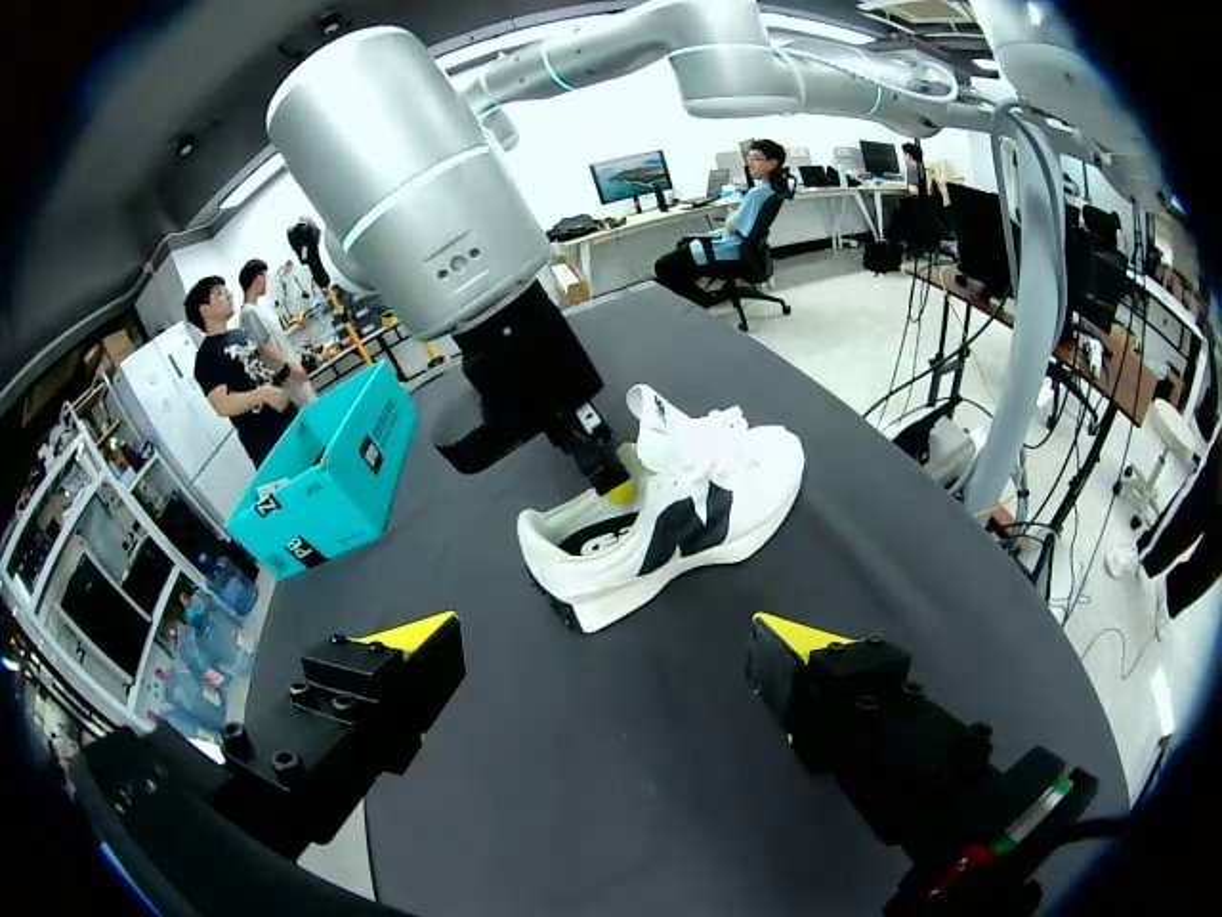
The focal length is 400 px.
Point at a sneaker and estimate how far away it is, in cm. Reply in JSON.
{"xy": [718, 482], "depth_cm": 34.1}
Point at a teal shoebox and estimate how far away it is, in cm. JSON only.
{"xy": [333, 467], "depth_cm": 47.8}
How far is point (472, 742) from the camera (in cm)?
28.6
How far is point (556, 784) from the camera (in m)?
0.24
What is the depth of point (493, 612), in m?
0.39
